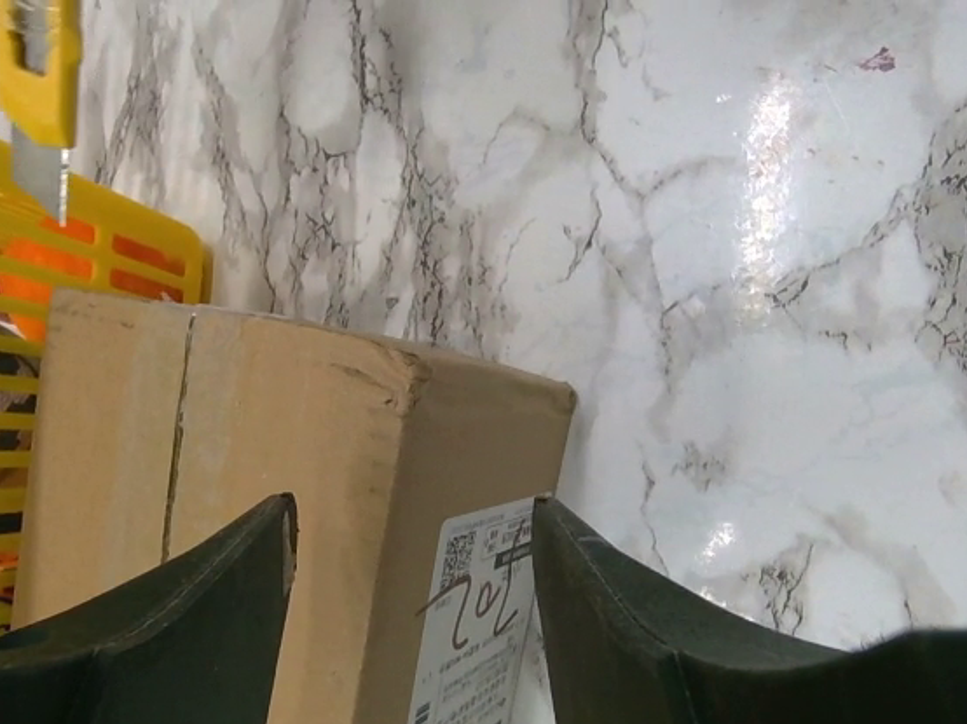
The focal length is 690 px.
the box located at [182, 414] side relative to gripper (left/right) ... left
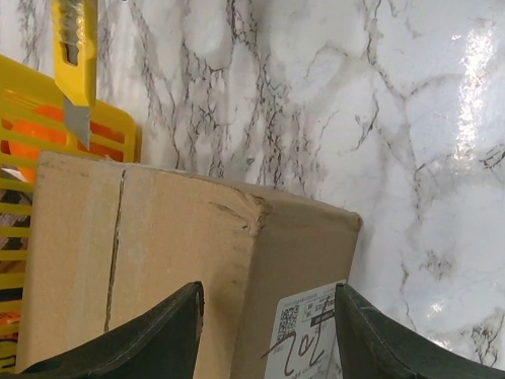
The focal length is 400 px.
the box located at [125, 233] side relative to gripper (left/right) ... left
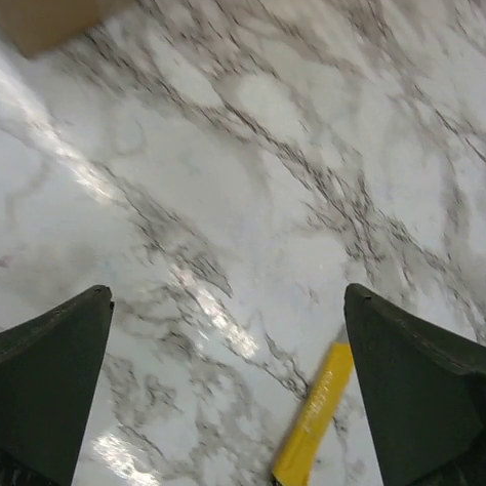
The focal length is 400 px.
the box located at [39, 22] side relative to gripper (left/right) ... left
